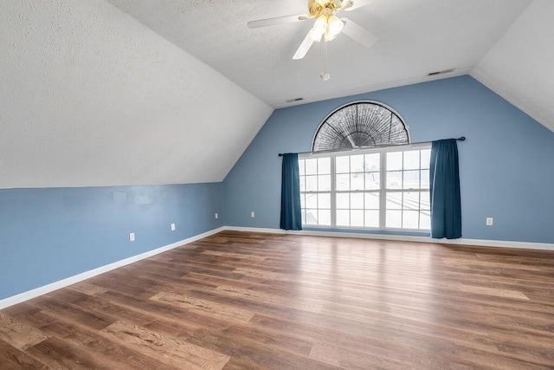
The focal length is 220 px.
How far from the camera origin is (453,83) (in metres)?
3.30

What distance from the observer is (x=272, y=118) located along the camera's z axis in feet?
14.8

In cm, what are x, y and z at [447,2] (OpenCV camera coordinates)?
(140, -150, 179)

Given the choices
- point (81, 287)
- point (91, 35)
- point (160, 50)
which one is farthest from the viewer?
point (81, 287)

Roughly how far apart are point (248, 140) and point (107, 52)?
295cm

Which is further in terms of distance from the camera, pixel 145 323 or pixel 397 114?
pixel 397 114

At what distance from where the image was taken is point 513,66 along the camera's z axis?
97.3 inches

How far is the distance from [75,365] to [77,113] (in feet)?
6.53

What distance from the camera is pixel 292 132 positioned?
435 cm

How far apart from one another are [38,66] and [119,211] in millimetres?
2037

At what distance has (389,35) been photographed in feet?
7.23

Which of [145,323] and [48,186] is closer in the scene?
[145,323]

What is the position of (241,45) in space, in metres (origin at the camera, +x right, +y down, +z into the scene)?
(-0.37, -1.44, 2.25)

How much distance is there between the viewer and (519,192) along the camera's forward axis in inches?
123

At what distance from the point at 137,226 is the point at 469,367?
3.90 meters

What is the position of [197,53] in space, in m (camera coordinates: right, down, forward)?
(-0.85, -1.42, 2.34)

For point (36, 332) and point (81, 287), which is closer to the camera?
point (36, 332)

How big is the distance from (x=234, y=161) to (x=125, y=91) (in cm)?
279

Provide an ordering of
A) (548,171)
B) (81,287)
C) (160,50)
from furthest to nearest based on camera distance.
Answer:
1. (548,171)
2. (81,287)
3. (160,50)

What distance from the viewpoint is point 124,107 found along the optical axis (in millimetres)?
2246

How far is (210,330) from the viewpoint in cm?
169

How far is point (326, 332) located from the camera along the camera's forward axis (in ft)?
5.32

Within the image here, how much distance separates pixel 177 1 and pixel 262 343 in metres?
2.61
